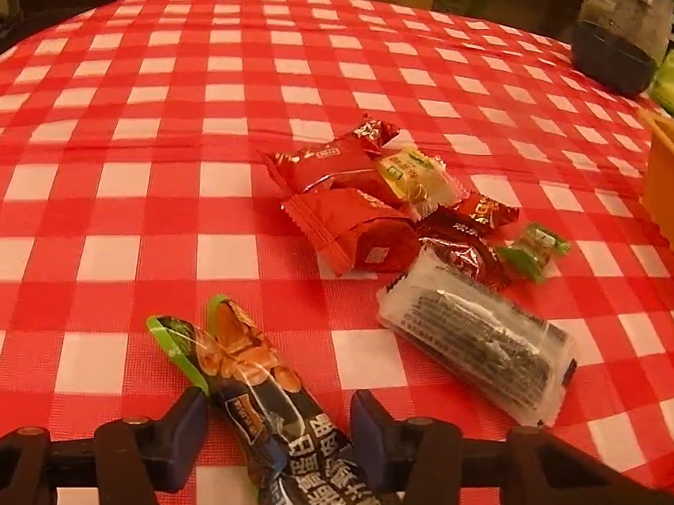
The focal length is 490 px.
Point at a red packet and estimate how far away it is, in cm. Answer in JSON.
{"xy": [345, 224], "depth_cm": 20.2}
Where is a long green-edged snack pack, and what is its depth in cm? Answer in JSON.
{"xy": [298, 465], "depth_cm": 13.0}
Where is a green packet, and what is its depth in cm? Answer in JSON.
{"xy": [540, 245], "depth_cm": 22.9}
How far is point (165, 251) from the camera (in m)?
0.219
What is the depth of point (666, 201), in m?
0.262
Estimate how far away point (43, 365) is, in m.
0.175
